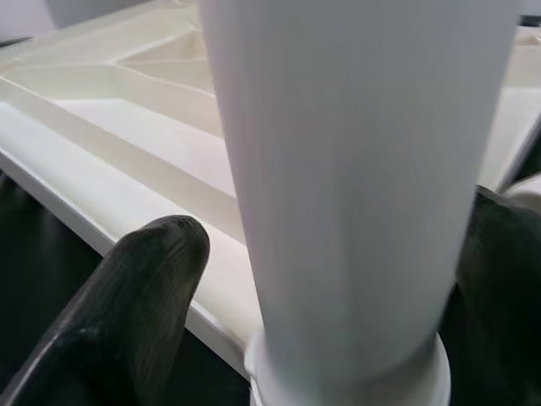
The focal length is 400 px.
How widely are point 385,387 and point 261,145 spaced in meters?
0.056

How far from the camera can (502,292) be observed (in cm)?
6.9

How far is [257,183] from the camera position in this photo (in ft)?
0.220

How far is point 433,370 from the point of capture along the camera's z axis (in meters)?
0.086

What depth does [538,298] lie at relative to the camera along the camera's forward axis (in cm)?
6.2

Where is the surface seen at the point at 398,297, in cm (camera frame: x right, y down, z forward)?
(2.2, 1.6, 6.8)

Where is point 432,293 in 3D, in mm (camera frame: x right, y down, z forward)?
(30, 17, 72)

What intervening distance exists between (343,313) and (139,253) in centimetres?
3.8

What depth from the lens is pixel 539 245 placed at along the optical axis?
64 mm

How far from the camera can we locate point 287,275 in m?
0.073

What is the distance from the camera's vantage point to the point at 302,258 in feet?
0.223

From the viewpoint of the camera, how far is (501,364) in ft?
0.234

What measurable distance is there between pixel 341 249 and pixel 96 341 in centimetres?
3.9

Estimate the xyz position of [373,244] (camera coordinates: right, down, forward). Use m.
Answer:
(0.016, 0.006, 0.060)

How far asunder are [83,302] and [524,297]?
0.072 meters

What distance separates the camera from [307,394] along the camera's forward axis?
0.280 feet

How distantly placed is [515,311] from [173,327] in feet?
0.201
